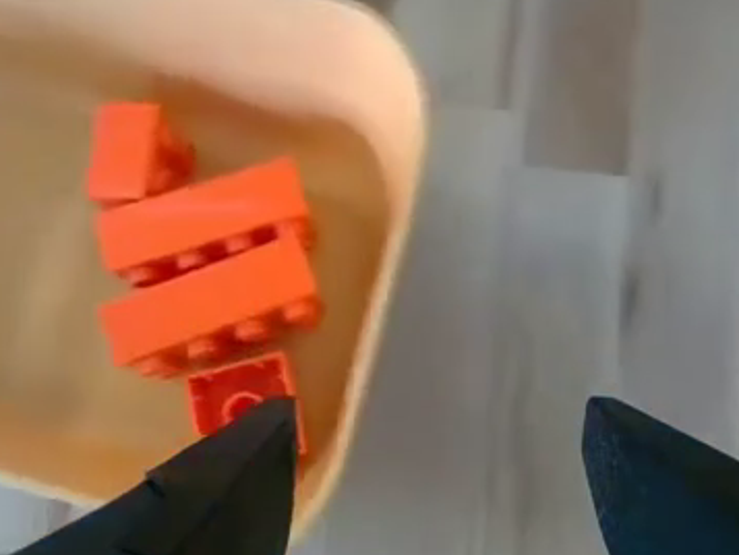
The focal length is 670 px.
Prompt: How far does the point at (386, 369) lie from the point of view of this shot?
[A] 5.1 inches [B] 2.9 inches [C] 16.0 inches [D] 9.0 inches
Response: D

Prompt: What's the distance from my viewpoint to the point at (462, 106)?
[A] 5.5 inches [B] 9.8 inches
Response: B

Prompt: In this picture, how far from the camera is the point at (437, 11)?
[A] 5.4 inches [B] 10.1 inches
Response: B

Prompt: The point at (338, 512) — depth?
[A] 6.2 inches [B] 12.2 inches [C] 8.7 inches
Response: C

Prompt: What's the distance from my viewpoint to the point at (485, 121)?
[A] 9.7 inches [B] 16.2 inches
Response: A

Prompt: What's the spatial distance between the point at (108, 367) and the point at (485, 121)?
[A] 10.1 inches [B] 3.9 inches [C] 16.3 inches [D] 6.3 inches
Response: D

